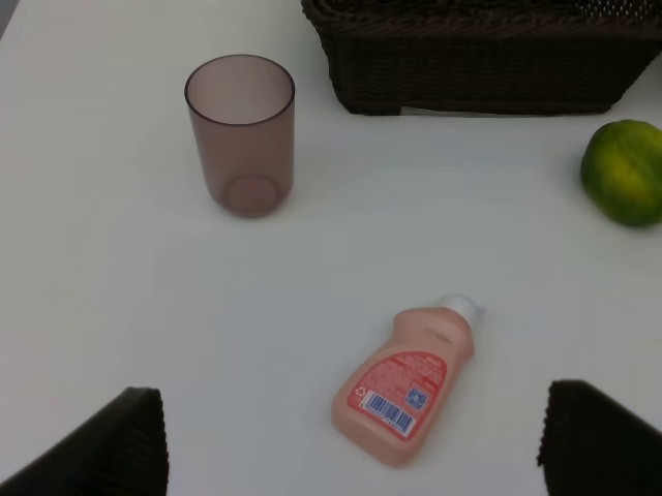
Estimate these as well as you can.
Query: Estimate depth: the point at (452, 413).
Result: 38.5 cm
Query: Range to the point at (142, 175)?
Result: 48.2 cm
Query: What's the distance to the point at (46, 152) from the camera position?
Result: 48.9 cm
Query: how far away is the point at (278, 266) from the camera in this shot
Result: 44.2 cm
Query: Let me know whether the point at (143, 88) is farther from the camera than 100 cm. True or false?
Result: false
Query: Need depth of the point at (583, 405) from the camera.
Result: 10.6 cm
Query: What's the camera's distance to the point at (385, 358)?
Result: 37.0 cm
